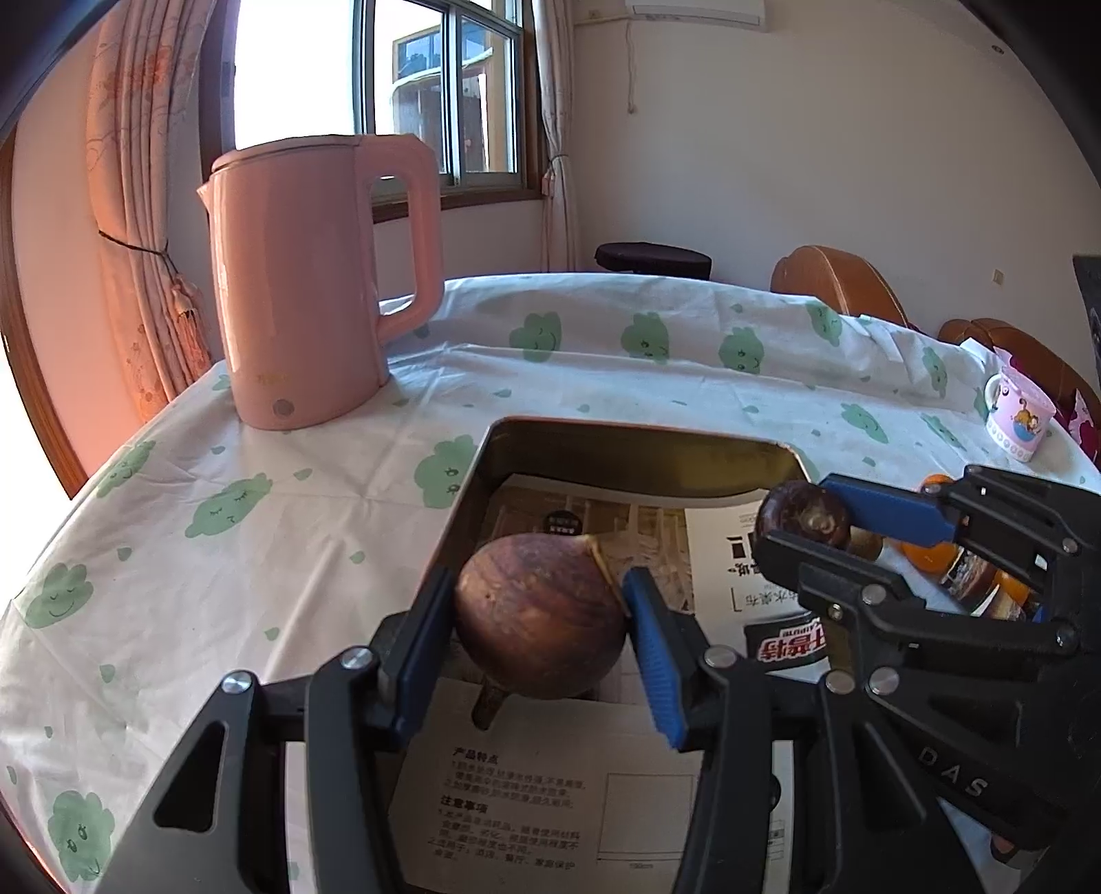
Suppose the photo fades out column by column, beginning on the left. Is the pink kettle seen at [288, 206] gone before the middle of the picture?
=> Yes
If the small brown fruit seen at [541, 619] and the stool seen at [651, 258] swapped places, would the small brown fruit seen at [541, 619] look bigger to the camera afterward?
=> No
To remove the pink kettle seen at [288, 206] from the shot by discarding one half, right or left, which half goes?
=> Left
